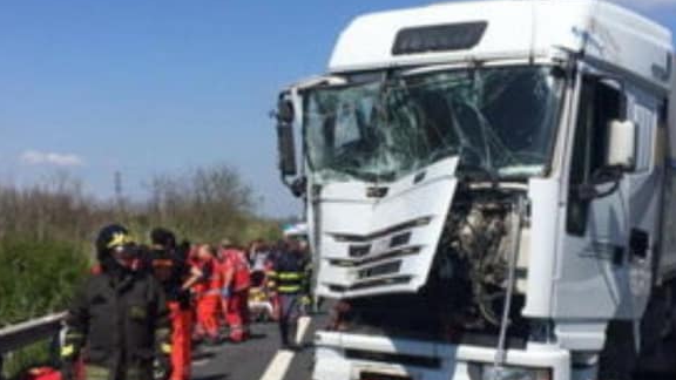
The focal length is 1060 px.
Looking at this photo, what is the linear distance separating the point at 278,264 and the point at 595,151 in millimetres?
9666

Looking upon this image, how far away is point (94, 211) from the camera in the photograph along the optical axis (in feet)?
133

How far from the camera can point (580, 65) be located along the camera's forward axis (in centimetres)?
704

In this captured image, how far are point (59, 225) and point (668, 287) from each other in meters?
30.9

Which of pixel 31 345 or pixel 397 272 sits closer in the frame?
pixel 397 272

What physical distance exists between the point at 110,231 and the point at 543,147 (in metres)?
3.03

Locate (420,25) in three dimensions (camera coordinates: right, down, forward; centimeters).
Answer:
(61, -122, 780)

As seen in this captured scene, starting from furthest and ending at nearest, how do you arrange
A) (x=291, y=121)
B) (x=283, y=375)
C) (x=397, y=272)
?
(x=283, y=375) → (x=291, y=121) → (x=397, y=272)

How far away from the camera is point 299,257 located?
16.5 m

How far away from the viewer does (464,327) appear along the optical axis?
7064 millimetres

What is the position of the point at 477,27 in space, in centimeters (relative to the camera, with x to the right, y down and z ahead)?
(100, -116, 752)

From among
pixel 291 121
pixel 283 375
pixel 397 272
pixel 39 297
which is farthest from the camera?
pixel 39 297

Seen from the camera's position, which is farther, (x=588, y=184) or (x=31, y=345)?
(x=31, y=345)

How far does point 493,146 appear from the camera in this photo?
7143 millimetres

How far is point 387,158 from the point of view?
756 cm

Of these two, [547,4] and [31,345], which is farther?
[31,345]

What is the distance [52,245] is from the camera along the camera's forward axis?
21.4 metres

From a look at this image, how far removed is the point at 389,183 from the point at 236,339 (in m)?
10.3

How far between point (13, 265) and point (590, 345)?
1486 centimetres

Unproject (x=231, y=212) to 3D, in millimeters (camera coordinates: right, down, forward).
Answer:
(-4912, 1055, 49533)

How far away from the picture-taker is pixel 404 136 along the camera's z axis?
7534mm

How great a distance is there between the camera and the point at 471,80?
737 centimetres

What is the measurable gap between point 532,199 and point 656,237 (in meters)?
2.09
